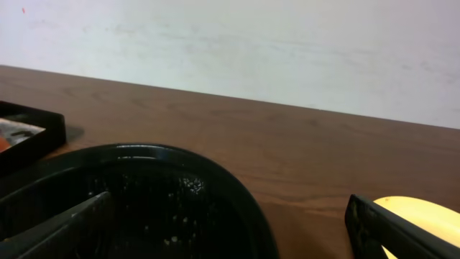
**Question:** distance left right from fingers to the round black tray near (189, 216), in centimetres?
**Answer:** left: 4.8 cm

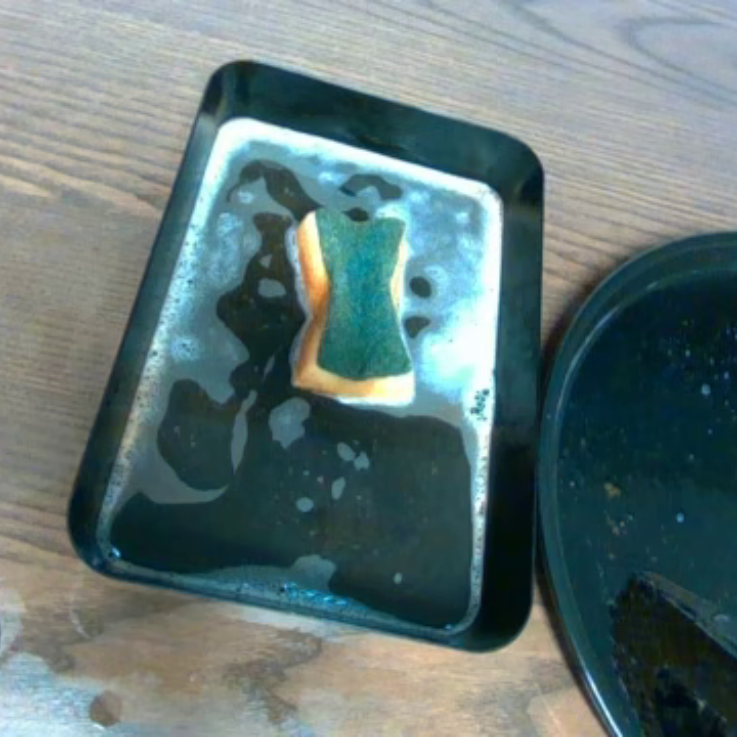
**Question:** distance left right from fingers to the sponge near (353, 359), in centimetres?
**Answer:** right: 2.2 cm

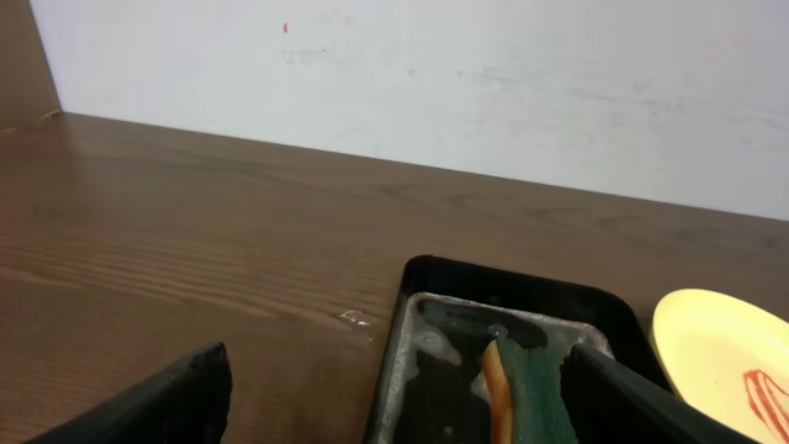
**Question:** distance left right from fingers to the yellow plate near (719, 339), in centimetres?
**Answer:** right: 25.9 cm

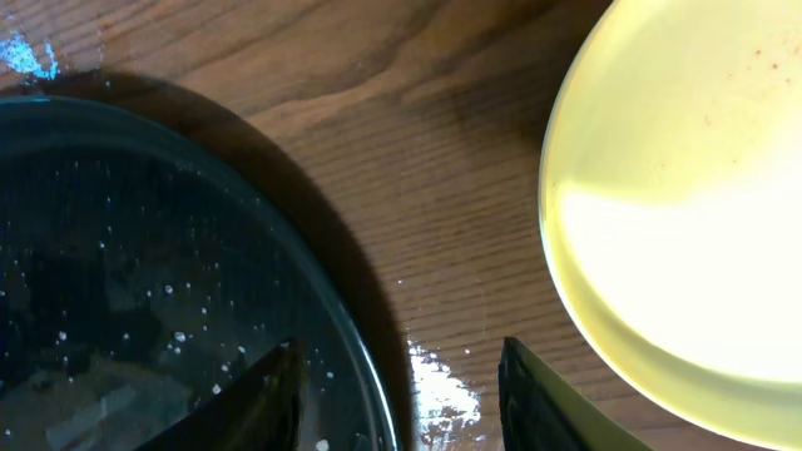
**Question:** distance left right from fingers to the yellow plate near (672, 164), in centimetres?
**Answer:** right: 10.2 cm

